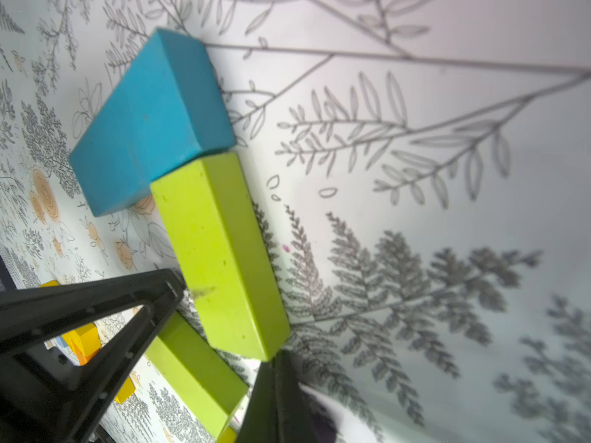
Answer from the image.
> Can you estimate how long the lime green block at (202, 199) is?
5.8 cm
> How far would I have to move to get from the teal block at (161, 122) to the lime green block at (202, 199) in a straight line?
2.3 cm
